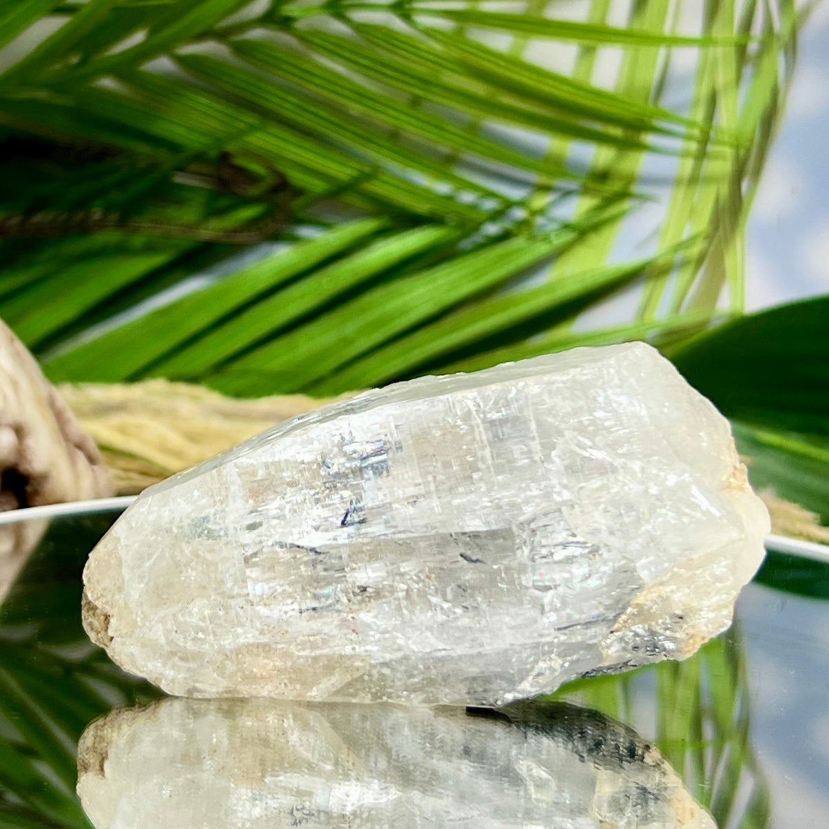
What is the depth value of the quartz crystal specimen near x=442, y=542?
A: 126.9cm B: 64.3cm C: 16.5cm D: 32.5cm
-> C: 16.5cm
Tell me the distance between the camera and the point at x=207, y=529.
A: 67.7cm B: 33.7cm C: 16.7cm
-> C: 16.7cm
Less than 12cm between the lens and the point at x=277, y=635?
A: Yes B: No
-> B: No
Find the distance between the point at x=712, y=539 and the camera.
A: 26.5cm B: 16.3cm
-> B: 16.3cm
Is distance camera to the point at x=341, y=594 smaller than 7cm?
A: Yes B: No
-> B: No
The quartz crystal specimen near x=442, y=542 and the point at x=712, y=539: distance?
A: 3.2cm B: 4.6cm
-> A: 3.2cm
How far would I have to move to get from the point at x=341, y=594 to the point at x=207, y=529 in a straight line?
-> 1.8cm
